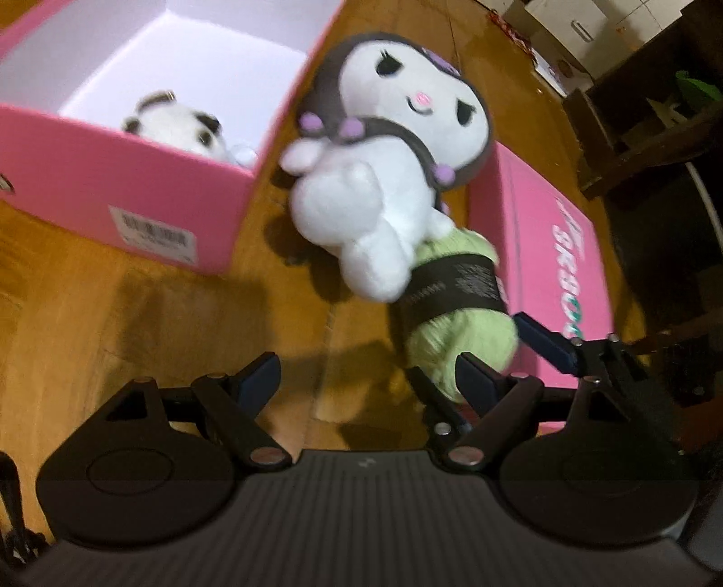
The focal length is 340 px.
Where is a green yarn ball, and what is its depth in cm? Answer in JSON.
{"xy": [461, 312], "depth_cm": 19.6}
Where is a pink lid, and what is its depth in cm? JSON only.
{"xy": [556, 253], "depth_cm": 31.0}
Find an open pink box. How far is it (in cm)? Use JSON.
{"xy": [149, 190], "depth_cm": 11.3}
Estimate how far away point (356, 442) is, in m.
0.206
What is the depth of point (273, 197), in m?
0.238
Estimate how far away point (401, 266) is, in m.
0.175
